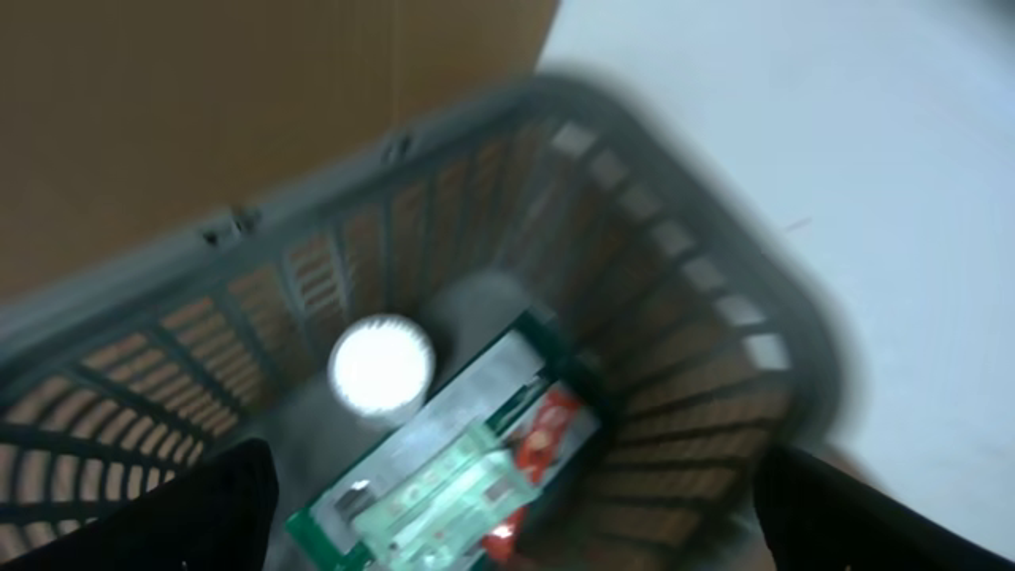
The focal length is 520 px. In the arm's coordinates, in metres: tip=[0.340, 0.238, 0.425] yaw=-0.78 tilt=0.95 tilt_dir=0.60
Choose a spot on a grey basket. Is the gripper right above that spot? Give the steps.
Grey basket: pixel (527, 187)
Going straight down, the gripper lands at: (389, 525)
Gap right in the image ≈ 0.088 m
Gap up in the image ≈ 0.280 m
Image right, in the arm's axes = (cos(yaw), sin(yaw)) = (cos(-0.78), sin(-0.78)) = (0.711, -0.703)
Image up, in the arm's axes = (-sin(yaw), cos(yaw)) = (0.703, 0.711)
Move = gap right · image right + gap up · image up = 0.088 · (0.711, -0.703) + 0.280 · (0.703, 0.711) = (0.259, 0.137) m
Target = tip + move = (0.340, 0.238) + (0.259, 0.137) = (0.599, 0.375) m
Distance to move = √(0.259² + 0.137²) = 0.293 m
Lined up (within 0.02 m)? 0.293 ≥ 0.02, so no
